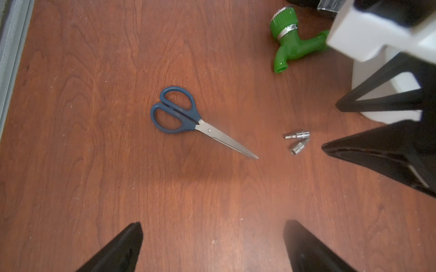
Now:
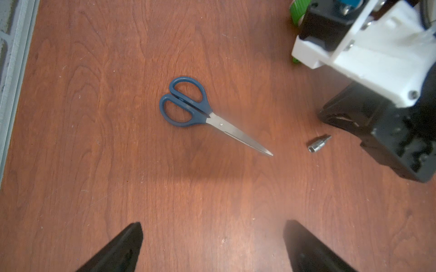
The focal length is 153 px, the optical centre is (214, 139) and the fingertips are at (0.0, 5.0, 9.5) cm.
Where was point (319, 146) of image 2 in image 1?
[299, 148]
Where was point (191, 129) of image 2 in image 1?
[181, 136]
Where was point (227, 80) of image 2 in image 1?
[214, 89]
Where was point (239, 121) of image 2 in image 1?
[227, 127]
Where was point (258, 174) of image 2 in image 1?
[245, 176]
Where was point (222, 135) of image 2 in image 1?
[211, 140]
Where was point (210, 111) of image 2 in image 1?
[199, 118]
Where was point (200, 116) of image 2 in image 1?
[189, 123]
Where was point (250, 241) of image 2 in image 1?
[239, 240]
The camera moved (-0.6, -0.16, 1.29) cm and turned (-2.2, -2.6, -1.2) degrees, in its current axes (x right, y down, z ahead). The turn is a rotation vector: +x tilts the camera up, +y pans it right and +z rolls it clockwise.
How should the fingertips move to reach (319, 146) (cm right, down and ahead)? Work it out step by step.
In image 1: (299, 148)
Lens distortion: small
Corrected for the turn = (299, 148) rotated by (2.2, 2.6, 1.2) degrees = (308, 144)
Disparity in x = 308 - 319 = -11 px
Pixels from centre = 308 - 214 = 94 px
Depth = (focal length * move right - pixels from centre * move ahead) / disparity = (153 * (-0.6) - 94 * 1.29) / (-11) = (-91.8 - 121.26) / (-11) = -213.06 / (-11) = 19.4 cm
Right of the camera = (x - centre x) * depth / focal length = (319 - 214) * 19.4 / 153 = 13.3 cm
Down from the camera = (y - centre y) * depth / focal length = (146 - 139) * 19.4 / 153 = 0.9 cm
Offset = (right, down, depth) - fingertips = (13.3, 0.9, 19.4) - (0.0, 5.0, 9.5) = (13.3, -4.1, 9.9) cm
Between the fingers? no
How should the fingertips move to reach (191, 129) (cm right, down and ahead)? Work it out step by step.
In image 1: (181, 136)
Lens distortion: small
Corrected for the turn = (181, 136) rotated by (2.2, 2.6, 1.2) degrees = (188, 130)
Disparity in x = 188 - 191 = -3 px, too small to triangulate
Depth by eye ≈ 21.4 cm
Right of the camera = (x - centre x) * depth / focal length = (191 - 214) * 21.4 / 153 = -3.2 cm
Down from the camera = (y - centre y) * depth / focal length = (129 - 139) * 21.4 / 153 = -1.4 cm
Offset = (right, down, depth) - fingertips = (-3.2, -1.4, 21.4) - (0.0, 5.0, 9.5) = (-3.2, -6.4, 11.9) cm
Between the fingers? no
